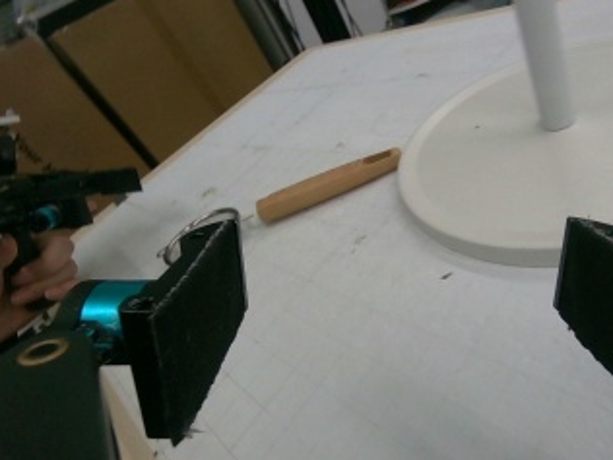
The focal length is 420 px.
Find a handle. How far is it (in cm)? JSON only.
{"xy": [330, 183], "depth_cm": 31.5}
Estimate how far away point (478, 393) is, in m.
0.167
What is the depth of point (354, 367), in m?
0.202
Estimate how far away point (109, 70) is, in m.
1.661
